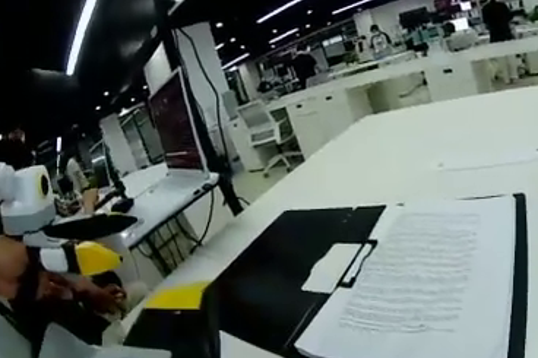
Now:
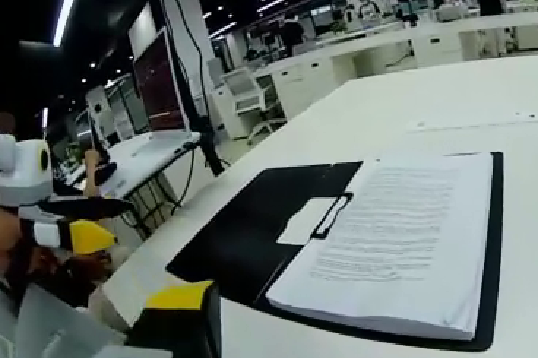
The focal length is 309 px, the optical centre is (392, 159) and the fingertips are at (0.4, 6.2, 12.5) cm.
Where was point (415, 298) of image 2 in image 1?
[446, 350]
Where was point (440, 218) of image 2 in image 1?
[467, 266]
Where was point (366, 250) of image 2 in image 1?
[394, 300]
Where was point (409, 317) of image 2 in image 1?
out of view
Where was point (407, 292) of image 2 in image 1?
[437, 344]
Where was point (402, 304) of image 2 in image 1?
[433, 356]
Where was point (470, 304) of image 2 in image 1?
[499, 354]
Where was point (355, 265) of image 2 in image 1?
[384, 316]
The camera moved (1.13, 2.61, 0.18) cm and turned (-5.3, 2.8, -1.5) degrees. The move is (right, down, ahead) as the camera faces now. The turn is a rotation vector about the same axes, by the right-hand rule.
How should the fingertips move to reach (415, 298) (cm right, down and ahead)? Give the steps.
In image 1: (446, 350)
Lens distortion: too large to triangulate
Depth ~ 25.2 cm
Right of the camera ~ 2.1 cm
Down from the camera ~ 12.2 cm
From the fingertips = (right, down, depth) - fingertips = (2.1, 12.2, 25.2) - (0.4, 6.2, 12.5) = (1.7, 6.0, 12.7) cm
Would the fingertips close on that exact spot? no
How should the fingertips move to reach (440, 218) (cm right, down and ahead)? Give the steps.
In image 1: (467, 266)
Lens distortion: too large to triangulate
Depth ~ 34.6 cm
Right of the camera ~ 5.5 cm
Down from the camera ~ 6.7 cm
From the fingertips = (right, down, depth) - fingertips = (5.5, 6.7, 34.6) - (0.4, 6.2, 12.5) = (5.1, 0.5, 22.1) cm
Would the fingertips close on that exact spot? no
